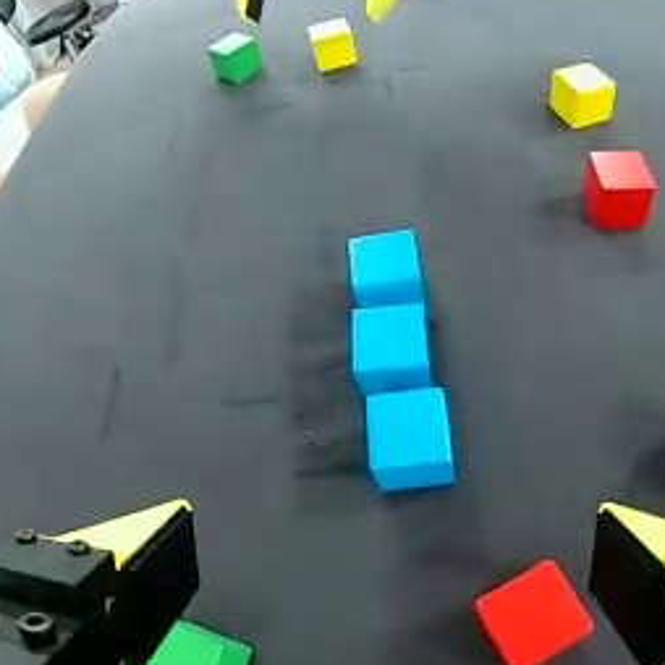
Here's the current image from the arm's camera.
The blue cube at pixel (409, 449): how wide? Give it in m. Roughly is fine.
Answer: 0.03m.
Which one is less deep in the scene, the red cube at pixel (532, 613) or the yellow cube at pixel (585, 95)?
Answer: The red cube.
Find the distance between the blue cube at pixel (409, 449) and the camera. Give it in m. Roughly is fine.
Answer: 0.19m.
